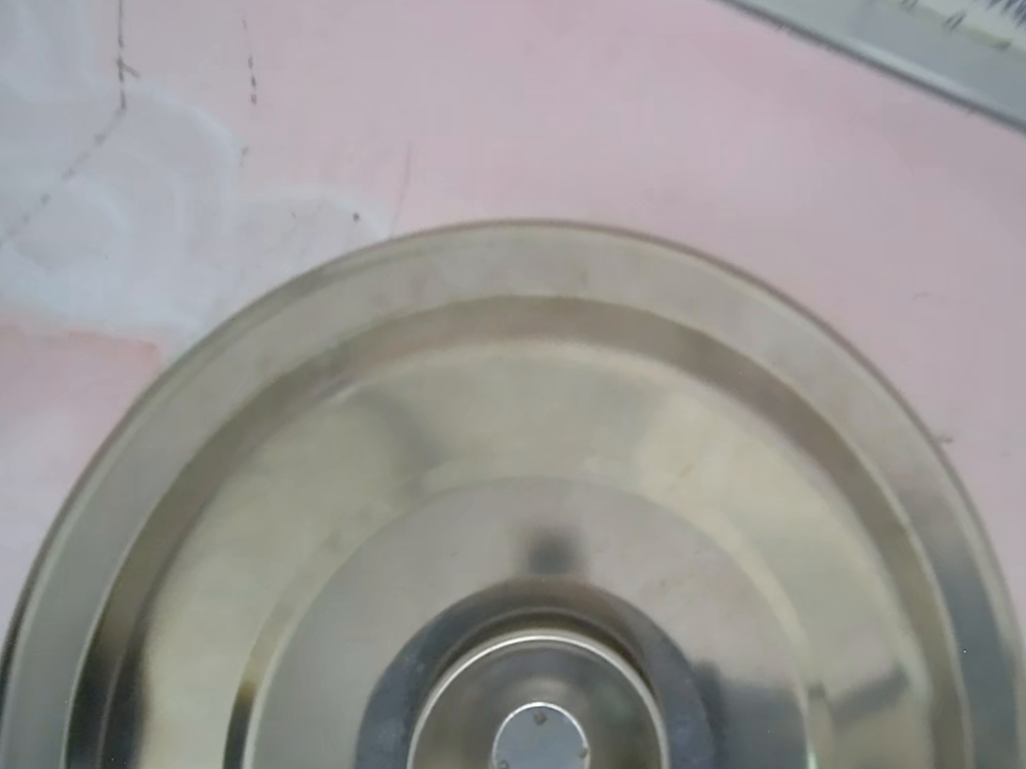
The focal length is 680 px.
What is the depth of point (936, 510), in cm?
19.0
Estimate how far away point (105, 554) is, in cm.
17.1
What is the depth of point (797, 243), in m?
0.202
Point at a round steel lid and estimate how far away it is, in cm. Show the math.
Position in the image: (516, 583)
Edges: (6, 657), (1019, 657)
Apparent size = 1019 - 6 = 1013 px
Real size ≈ 26.3 cm
Distance = focal length × real size / apparent size = 680 × 26.3 / 1013 = 17.7 cm
